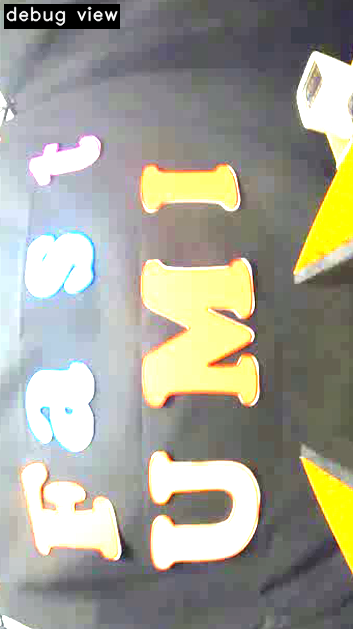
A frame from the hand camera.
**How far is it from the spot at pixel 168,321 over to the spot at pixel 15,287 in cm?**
55.4

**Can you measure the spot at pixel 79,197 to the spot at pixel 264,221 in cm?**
57.9

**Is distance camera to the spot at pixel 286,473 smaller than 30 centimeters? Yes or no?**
no

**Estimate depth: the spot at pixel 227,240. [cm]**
79.0

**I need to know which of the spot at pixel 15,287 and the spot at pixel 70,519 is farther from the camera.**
spot at pixel 15,287

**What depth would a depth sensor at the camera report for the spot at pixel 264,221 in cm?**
79.3

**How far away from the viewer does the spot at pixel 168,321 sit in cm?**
77.2

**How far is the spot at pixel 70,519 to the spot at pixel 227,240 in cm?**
85.7

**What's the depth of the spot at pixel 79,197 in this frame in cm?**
88.7

